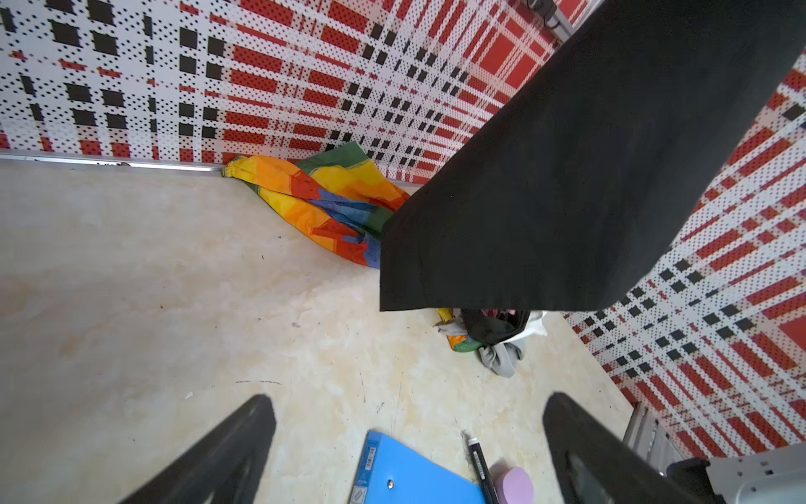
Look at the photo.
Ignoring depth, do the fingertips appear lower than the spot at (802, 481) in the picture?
no
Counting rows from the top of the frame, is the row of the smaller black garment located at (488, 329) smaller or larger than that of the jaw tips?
smaller
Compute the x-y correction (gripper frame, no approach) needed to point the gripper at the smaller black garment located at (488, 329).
13.0 cm right / 21.8 cm down
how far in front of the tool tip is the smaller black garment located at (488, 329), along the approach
28.2 cm
